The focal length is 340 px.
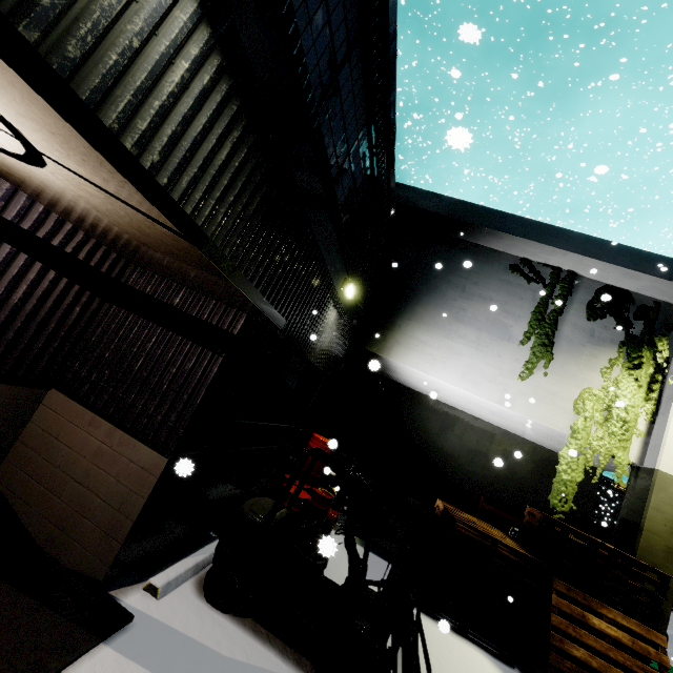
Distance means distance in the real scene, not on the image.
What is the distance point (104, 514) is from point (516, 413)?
33.4 feet

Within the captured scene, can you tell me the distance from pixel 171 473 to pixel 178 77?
12.9ft

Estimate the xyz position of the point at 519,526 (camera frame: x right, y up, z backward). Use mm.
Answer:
(6850, -7086, -12562)

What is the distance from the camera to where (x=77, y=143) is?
5.07 ft

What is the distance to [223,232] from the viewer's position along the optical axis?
3.24 meters

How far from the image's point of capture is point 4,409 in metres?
3.97

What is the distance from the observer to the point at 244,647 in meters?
3.86

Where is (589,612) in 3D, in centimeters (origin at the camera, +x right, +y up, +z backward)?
(486, -530, -646)

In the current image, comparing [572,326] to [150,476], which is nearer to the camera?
[150,476]

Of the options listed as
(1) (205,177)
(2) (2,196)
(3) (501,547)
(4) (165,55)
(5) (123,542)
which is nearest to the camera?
(4) (165,55)

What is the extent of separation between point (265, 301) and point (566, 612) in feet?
25.9

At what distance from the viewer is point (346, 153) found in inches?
209

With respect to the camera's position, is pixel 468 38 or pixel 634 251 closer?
pixel 468 38

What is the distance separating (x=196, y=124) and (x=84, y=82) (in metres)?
0.80

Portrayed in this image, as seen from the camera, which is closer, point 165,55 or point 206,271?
point 165,55

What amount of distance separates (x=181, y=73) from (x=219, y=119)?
0.44m

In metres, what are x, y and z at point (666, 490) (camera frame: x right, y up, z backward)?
(8.33, -3.89, -8.51)

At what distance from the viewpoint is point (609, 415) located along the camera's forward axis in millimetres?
9578

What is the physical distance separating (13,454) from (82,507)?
126 centimetres

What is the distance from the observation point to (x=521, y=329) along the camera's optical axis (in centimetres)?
1066

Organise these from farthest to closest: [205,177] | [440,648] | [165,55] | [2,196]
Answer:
[440,648] → [2,196] → [205,177] → [165,55]

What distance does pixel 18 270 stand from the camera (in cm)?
357

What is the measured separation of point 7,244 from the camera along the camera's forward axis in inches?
134
